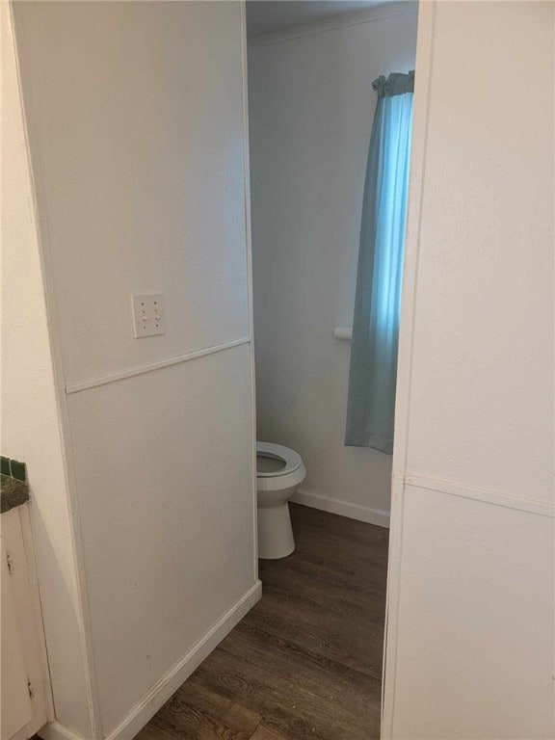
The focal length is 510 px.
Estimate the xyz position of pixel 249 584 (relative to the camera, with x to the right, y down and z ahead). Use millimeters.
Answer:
(-112, 845, 2018)

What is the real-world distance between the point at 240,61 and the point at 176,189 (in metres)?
0.53

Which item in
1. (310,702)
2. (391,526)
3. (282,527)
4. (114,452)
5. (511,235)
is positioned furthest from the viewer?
(282,527)

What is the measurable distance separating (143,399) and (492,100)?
1.06m

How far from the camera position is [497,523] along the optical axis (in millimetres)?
1004

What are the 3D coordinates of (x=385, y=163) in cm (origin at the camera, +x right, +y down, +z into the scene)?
(46, -88, 217)

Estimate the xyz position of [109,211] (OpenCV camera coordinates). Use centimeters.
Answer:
(-41, -39, 124)

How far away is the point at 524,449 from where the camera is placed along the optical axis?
37.4 inches

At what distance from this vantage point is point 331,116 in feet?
7.79

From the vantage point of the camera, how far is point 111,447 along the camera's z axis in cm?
133

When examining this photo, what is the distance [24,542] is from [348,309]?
171cm

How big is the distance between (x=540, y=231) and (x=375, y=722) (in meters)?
1.48

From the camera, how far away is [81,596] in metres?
1.29

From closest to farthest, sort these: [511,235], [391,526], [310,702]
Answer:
[511,235]
[391,526]
[310,702]

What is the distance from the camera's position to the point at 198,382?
1604mm

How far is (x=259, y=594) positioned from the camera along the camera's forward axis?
2082 millimetres

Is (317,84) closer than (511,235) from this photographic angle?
No

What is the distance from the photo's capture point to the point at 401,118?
212cm

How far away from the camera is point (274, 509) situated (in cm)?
232

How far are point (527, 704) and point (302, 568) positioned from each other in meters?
1.32

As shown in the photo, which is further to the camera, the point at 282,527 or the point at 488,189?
the point at 282,527

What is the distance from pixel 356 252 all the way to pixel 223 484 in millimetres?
1291

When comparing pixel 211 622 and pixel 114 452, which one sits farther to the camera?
pixel 211 622
